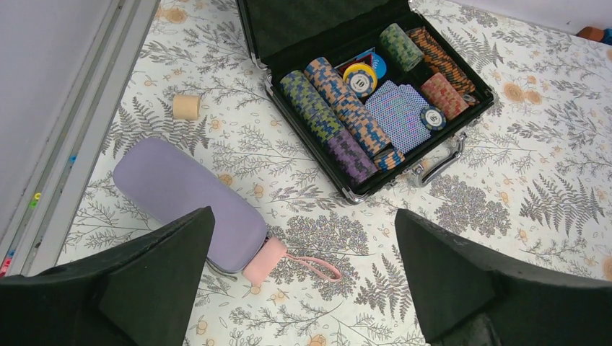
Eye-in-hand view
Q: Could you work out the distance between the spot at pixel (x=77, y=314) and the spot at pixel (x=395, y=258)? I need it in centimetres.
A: ~37.9 centimeters
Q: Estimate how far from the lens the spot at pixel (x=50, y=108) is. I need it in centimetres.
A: ~40.1 centimeters
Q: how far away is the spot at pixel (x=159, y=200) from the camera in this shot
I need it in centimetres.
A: ~32.0 centimeters
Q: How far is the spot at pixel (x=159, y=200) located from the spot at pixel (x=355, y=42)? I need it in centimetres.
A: ~35.1 centimeters
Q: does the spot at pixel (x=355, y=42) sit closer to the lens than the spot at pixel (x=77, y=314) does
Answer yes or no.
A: no
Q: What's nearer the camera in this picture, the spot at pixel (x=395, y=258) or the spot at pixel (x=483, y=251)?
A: the spot at pixel (x=483, y=251)
